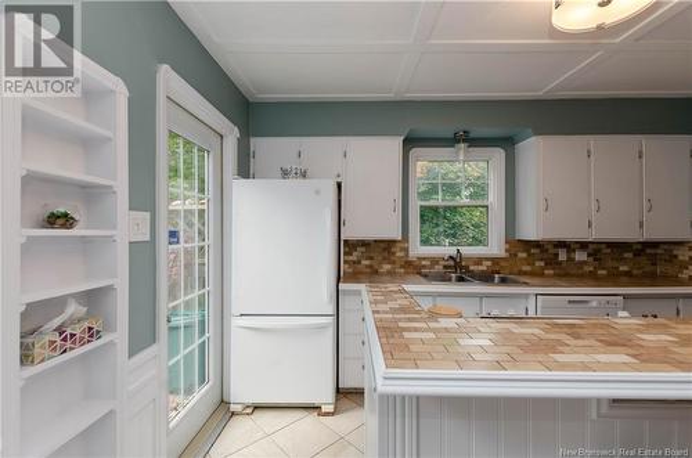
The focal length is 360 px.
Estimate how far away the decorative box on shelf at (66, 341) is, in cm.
103.4
